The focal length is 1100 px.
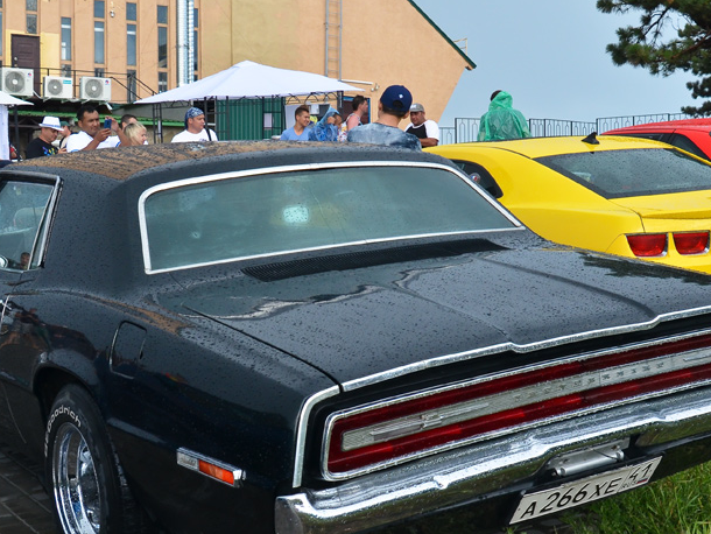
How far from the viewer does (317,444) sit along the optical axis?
9.06 feet

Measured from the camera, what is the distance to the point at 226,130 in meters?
33.3

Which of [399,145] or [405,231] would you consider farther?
[399,145]

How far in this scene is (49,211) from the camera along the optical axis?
439 centimetres

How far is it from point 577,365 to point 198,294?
4.03ft

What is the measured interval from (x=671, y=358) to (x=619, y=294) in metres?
0.26

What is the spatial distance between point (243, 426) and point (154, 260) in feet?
3.47

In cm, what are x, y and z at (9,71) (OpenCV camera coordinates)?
(-816, -461, 2585)

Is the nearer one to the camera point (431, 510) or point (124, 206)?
point (431, 510)

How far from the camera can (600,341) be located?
320cm

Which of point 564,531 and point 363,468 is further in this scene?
point 564,531

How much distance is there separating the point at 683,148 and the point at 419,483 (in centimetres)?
568

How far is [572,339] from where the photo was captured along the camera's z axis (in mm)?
3096

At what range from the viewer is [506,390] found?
9.97 feet

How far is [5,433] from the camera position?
4516 millimetres

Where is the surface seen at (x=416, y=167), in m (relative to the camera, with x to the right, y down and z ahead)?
(0.26, -0.42, 4.60)

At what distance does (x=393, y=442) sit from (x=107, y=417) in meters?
1.04

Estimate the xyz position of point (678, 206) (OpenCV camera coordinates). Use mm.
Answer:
(1684, -312, 5703)

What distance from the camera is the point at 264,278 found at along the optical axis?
3.67m

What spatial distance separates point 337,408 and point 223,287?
3.14 feet

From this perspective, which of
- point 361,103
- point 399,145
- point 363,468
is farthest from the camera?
point 361,103

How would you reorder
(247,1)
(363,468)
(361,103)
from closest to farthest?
1. (363,468)
2. (361,103)
3. (247,1)

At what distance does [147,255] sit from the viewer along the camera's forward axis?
3.77m
